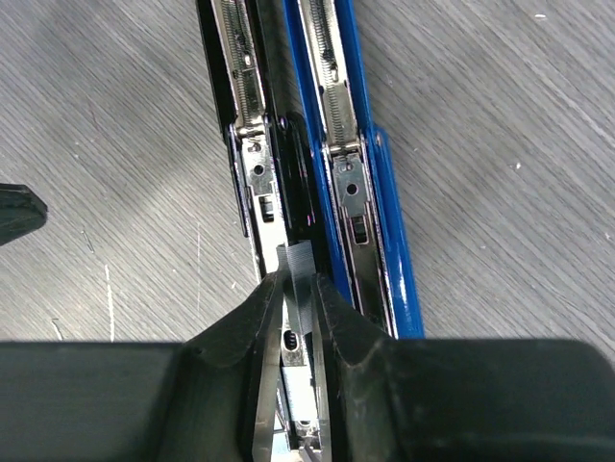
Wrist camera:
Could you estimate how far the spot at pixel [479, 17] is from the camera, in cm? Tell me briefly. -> I'd estimate 14.2 centimeters.
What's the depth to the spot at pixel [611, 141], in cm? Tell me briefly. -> 14.1 centimeters, roughly.
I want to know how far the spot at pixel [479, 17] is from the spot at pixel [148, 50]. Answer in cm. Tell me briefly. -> Best guess: 14.1 centimeters.
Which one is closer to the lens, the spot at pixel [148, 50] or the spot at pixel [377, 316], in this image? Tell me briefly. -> The spot at pixel [377, 316] is closest.
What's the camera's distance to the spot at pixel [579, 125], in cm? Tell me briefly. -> It's 14.2 centimeters away.
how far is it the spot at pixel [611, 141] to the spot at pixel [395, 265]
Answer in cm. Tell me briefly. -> Around 9.3 centimeters.
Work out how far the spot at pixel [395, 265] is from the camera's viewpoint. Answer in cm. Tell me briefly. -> Approximately 14.7 centimeters.
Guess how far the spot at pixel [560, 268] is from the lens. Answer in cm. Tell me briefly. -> Close to 15.5 centimeters.
